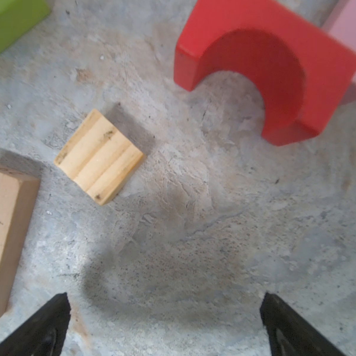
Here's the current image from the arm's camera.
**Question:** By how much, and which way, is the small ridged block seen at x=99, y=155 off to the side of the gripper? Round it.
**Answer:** 3 centimetres left, more or less.

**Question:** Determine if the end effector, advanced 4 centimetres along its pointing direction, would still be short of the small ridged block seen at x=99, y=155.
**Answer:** no

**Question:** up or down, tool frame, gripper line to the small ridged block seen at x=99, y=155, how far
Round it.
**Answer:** Offset is 6 centimetres up.

